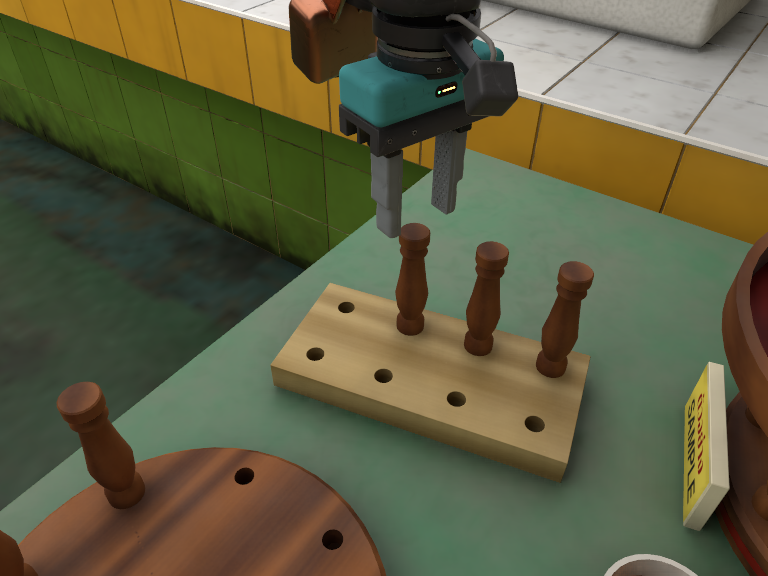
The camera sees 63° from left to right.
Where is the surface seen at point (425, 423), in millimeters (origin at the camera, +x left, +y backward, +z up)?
(-34, -515, -112)

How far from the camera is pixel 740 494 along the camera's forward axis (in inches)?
17.96

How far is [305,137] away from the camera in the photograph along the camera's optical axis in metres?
1.524

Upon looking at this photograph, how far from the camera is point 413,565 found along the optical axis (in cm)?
44.6

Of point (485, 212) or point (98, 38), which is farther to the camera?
point (98, 38)

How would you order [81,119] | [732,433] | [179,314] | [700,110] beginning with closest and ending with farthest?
[732,433] → [700,110] → [179,314] → [81,119]

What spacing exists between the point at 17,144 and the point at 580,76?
2.247 meters

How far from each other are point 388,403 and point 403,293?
3.77 inches

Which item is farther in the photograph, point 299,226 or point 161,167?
point 161,167

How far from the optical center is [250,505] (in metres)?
0.447

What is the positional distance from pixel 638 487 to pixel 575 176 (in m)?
0.544

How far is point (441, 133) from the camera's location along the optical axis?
1.430 feet

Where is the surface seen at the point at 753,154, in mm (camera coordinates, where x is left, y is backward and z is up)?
(-455, -769, 164)

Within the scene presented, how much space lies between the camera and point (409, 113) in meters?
0.406

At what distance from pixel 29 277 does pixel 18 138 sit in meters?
0.917

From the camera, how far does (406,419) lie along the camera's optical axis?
522 millimetres

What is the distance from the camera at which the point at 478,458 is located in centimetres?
51.2

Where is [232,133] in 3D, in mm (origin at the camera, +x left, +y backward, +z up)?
(409, -1687, 418)

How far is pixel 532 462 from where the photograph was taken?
0.493m

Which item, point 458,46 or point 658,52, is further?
point 658,52

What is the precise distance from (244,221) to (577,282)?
154.2 cm

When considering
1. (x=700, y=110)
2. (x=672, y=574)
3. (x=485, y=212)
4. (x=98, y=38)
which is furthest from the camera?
(x=98, y=38)

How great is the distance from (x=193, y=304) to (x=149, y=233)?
390mm
